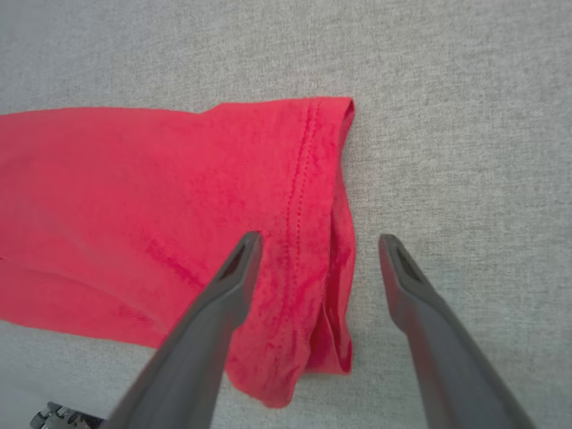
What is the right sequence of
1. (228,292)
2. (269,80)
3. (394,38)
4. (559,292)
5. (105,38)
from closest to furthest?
(228,292), (559,292), (394,38), (269,80), (105,38)

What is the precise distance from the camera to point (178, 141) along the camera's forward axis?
5.72 inches

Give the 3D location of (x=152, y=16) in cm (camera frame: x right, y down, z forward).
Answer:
(-8.2, -12.1, 18.1)

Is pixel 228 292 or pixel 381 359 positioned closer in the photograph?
pixel 228 292

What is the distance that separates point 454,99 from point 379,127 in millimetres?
33

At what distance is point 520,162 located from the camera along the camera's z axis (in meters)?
0.109

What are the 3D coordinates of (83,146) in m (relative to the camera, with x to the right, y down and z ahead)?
(-0.115, -0.038, 0.171)

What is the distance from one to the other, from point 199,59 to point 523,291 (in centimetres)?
19.4

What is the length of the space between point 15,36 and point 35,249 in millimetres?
181

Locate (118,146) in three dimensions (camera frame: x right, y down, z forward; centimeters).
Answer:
(-8.8, -3.6, 15.9)

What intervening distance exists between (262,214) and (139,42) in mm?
146

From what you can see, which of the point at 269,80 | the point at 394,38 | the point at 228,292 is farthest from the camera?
the point at 269,80

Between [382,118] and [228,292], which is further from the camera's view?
[382,118]

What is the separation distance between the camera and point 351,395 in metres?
0.134

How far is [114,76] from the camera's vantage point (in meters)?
0.188

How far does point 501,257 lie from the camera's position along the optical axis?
110 mm

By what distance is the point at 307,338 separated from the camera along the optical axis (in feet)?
0.390

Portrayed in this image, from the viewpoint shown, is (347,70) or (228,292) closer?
(228,292)

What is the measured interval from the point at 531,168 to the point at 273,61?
0.127 metres

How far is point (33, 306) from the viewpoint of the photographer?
202 millimetres

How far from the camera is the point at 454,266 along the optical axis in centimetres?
11.7

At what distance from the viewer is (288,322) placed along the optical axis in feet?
0.394

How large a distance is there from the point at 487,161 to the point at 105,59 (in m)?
0.227
